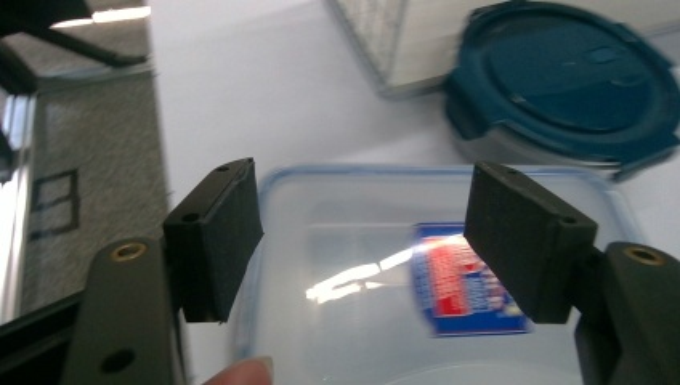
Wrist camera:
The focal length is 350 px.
Prompt: From this vantage point, how far off is the point at (18, 183), in m? A rough figure will do. Reply in plain English.
Response: The distance between the lens and the point at (18, 183) is 0.95 m.

Prompt: Is the point at (135, 106) less than 1.7 m out from the lens?
Response: Yes

Prompt: Tell me the distance from the viewpoint to the point at (122, 125). (in m) A rough figure will do. Reply in plain English.
Response: The point at (122, 125) sits 1.09 m from the camera.

Prompt: Which of these two is further from the camera: the point at (20, 124), the point at (679, 215)? Reply in plain English.
Response: Ranking the point at (20, 124) and the point at (679, 215) by depth, the farther comes out as the point at (20, 124).

Prompt: distance camera the point at (416, 199)
(in m) A rough figure will do. Reply in plain English.
Response: Seen from the camera, the point at (416, 199) lies at a depth of 0.25 m.

Prompt: Straight-line distance, the point at (18, 183) to the point at (122, 125), in m? A rough figure will do. Reply in plain English.
Response: The straight-line distance between the point at (18, 183) and the point at (122, 125) is 0.30 m.

Prompt: I want to know how far the point at (313, 111) is from the camera. (in m) A rough figure will do. Reply in plain English.
Response: Judging by eye, the point at (313, 111) is 0.29 m from the camera.

